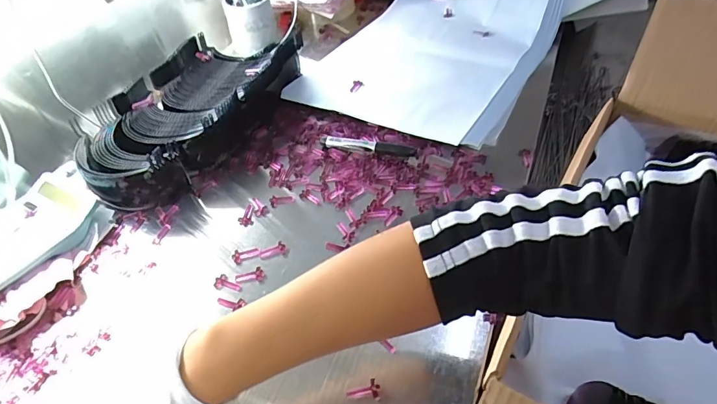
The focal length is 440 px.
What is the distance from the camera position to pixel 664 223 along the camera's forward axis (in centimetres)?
21.8

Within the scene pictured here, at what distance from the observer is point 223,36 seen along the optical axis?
850 millimetres

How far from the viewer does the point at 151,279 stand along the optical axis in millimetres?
478

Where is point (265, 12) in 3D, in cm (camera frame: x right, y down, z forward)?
(-17.0, -34.8, 79.9)

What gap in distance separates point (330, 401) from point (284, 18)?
76.6 centimetres

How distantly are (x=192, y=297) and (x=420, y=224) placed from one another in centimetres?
28.6

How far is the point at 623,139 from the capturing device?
0.572 meters

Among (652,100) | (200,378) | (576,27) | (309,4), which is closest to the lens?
(200,378)

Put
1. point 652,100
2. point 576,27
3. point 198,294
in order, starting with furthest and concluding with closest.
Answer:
point 576,27 > point 652,100 > point 198,294

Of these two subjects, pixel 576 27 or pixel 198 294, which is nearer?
pixel 198 294

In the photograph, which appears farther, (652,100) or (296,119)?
(296,119)

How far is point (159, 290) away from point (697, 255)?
461mm

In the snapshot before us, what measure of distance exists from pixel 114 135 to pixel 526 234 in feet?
1.771

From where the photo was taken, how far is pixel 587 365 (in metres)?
0.383

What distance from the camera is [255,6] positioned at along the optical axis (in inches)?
30.76

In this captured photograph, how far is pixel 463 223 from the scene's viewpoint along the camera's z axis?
0.888 ft

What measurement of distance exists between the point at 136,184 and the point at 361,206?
28.4cm

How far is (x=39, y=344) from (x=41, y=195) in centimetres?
20.3

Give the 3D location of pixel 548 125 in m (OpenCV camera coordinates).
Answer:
(0.355, -0.143, 0.815)

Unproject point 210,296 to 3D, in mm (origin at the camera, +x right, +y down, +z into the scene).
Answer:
(-154, 98, 452)

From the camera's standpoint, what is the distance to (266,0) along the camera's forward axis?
0.788m

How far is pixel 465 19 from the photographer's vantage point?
0.845 metres
